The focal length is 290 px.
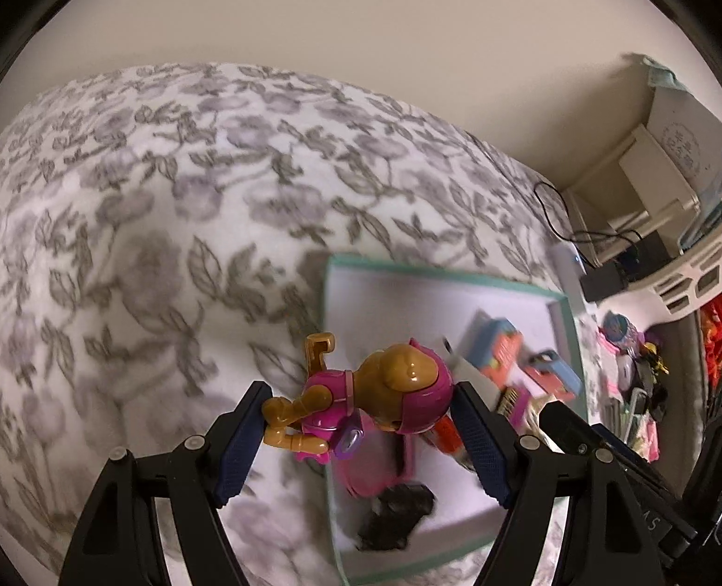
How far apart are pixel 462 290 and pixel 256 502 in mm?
247

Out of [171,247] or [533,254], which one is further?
[533,254]

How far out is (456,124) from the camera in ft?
1.416

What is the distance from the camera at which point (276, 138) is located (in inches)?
10.51

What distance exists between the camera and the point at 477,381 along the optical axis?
0.592 feet

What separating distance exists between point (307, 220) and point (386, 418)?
18.8 cm

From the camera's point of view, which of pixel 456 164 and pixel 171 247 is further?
pixel 456 164

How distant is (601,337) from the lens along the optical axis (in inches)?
14.12

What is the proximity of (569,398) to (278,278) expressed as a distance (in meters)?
0.314

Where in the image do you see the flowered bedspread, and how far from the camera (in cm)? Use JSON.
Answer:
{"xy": [151, 200], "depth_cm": 19.8}

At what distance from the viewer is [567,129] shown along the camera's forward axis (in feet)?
1.309

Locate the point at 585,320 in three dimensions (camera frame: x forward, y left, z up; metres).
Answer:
(0.341, -0.347, -0.036)

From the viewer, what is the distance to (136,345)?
0.507ft

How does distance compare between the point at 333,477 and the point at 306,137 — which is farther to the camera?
the point at 306,137

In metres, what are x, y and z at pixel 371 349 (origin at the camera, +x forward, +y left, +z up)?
(0.210, -0.008, -0.042)

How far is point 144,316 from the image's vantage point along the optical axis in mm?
164

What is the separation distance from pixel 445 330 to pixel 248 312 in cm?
16.2

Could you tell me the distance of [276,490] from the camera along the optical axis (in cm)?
15.0
